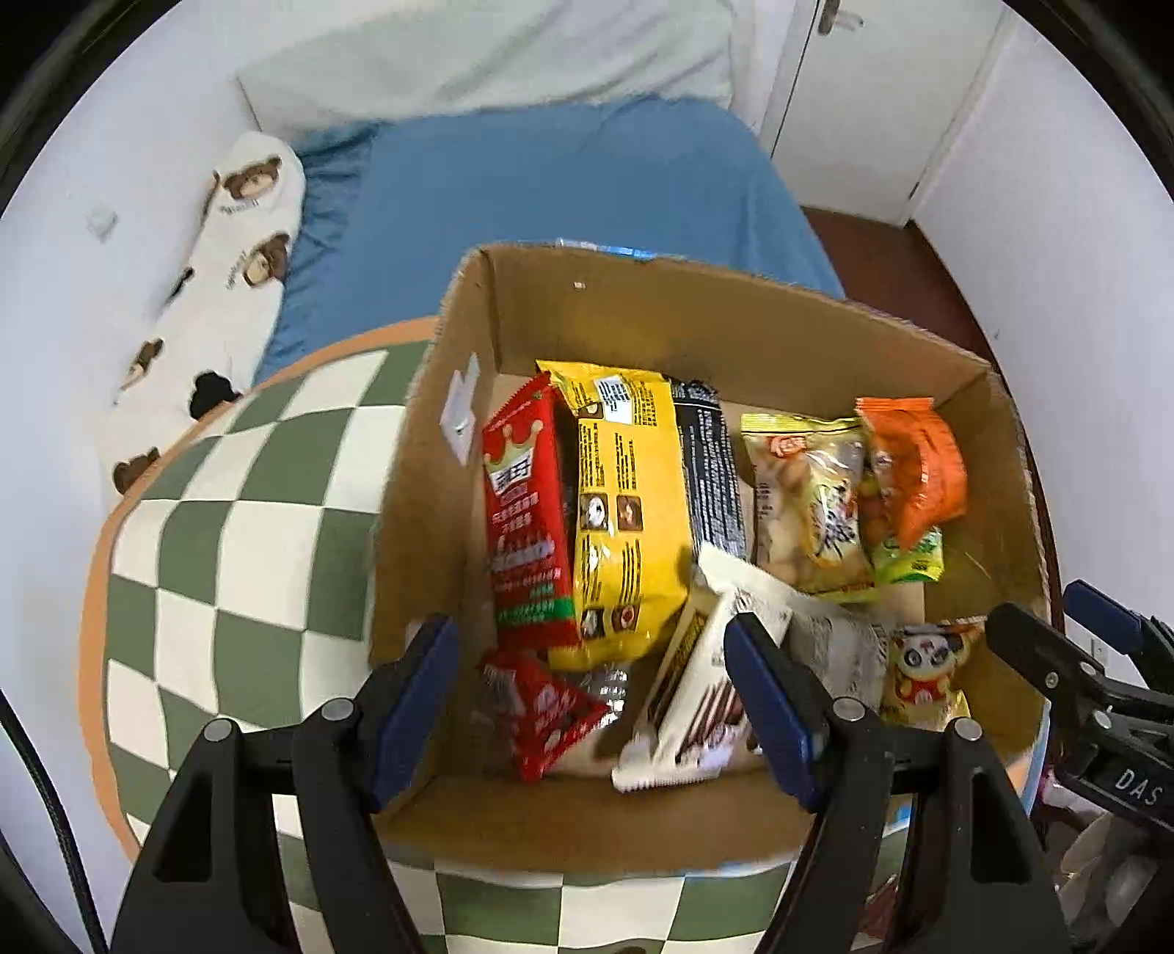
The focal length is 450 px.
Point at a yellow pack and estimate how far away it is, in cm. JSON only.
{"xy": [633, 541], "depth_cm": 20.7}
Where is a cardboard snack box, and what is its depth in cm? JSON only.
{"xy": [772, 346], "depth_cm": 22.9}
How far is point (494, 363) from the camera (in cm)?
25.9
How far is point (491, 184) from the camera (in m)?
0.82
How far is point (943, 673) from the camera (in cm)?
18.9
